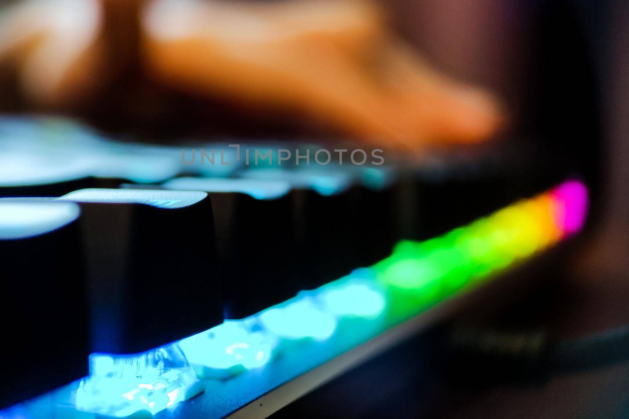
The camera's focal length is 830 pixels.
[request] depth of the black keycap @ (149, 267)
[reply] 6 centimeters
